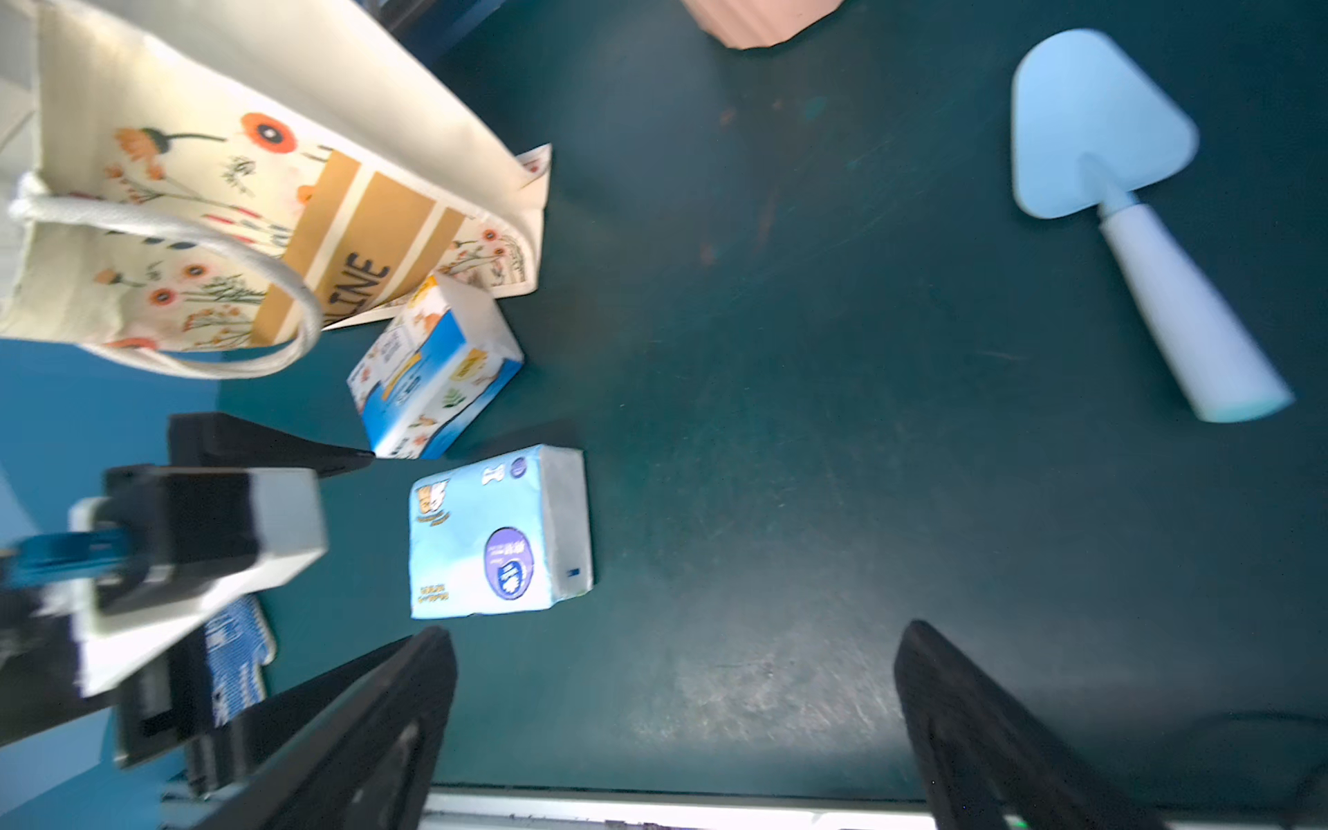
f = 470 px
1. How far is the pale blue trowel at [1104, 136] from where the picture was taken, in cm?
24.5 centimetres
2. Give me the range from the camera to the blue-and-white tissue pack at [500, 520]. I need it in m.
0.327 metres
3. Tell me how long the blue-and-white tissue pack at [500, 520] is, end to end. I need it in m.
0.141 metres
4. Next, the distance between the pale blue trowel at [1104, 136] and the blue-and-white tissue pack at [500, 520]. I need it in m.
0.415 metres
